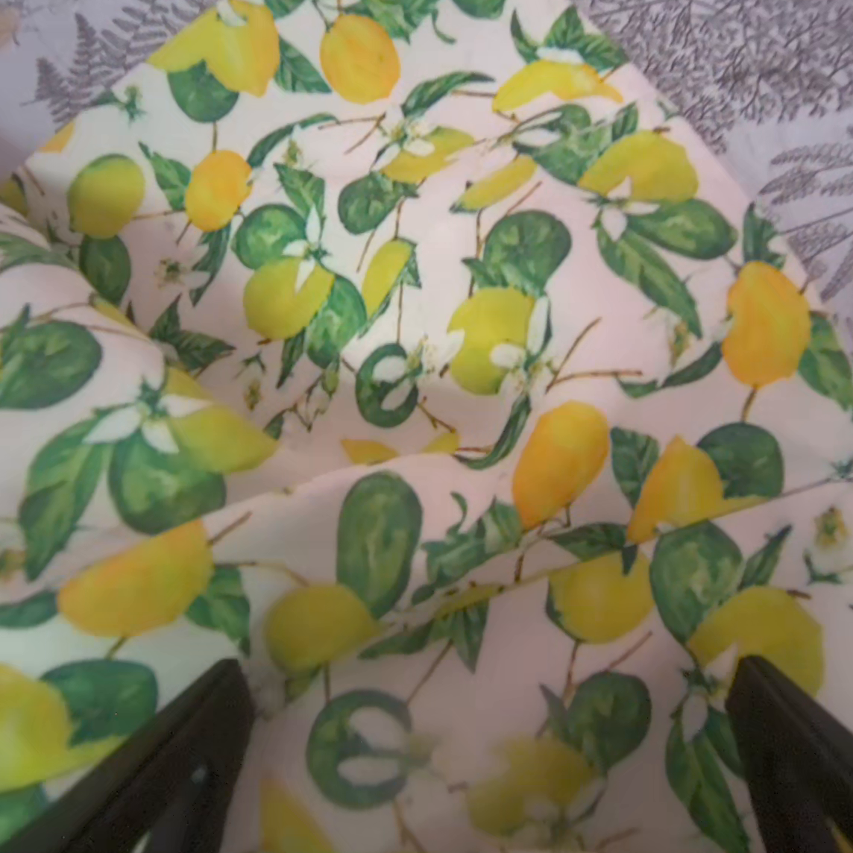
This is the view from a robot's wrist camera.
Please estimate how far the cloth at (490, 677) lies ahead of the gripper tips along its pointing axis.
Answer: 0.8 centimetres
